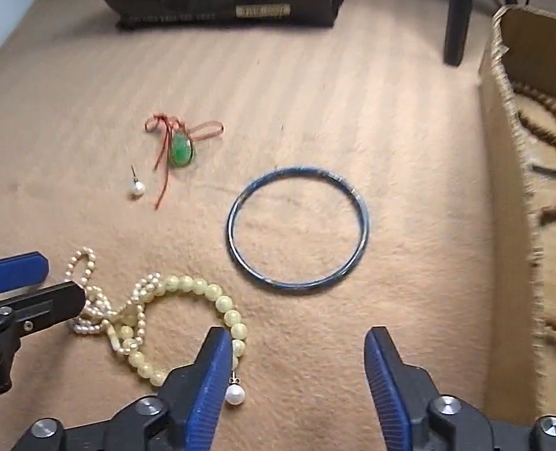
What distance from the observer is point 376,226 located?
0.177 meters

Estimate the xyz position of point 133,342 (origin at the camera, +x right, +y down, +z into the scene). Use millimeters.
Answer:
(-71, 56, 163)

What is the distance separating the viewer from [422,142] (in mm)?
198

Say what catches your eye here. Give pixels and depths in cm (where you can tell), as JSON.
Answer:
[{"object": "box", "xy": [508, 263], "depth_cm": 12.8}, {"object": "dark bangle", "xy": [299, 226]}, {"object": "pearl pin", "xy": [137, 188], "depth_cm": 21.0}]

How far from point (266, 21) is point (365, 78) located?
116 mm

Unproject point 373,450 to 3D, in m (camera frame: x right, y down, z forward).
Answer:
(0.039, 0.093, 0.128)

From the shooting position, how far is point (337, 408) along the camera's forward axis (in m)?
0.139

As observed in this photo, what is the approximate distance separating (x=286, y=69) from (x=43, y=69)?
281mm

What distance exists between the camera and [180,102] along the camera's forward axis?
0.800ft

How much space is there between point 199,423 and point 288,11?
0.291 metres

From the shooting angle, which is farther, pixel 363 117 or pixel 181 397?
pixel 363 117

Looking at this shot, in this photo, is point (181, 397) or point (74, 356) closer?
point (181, 397)

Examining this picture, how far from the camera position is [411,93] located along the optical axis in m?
0.220

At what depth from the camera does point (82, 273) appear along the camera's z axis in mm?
188

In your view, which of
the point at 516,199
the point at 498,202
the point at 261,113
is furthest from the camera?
the point at 261,113

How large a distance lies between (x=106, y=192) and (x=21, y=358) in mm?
118

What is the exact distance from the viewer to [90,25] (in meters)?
0.349

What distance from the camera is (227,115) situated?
0.229 m
